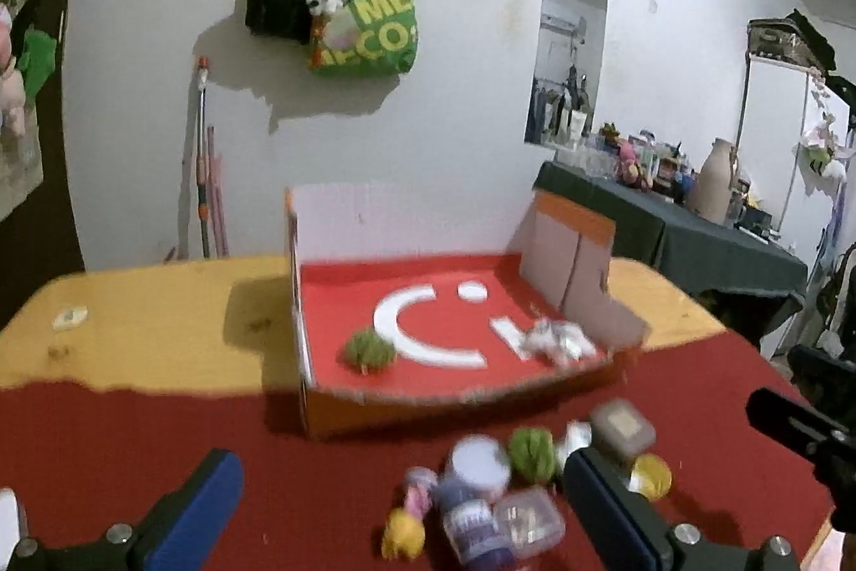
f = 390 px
If you slide a sheet of paper up over the printed photo from its bottom edge, which of the green pompom or the dark jar gets hidden first? -> the dark jar
If this photo were mirrored horizontally, would the green pompom appear to the right or left of the yellow lid? -> right
From the viewpoint of someone facing the lens, which side is the green pompom on when compared to the yellow lid, left or right? -> right
To put the grey square case at 623,425 dead centre, is aiming the camera a bit more to the right the correct fix? -> yes
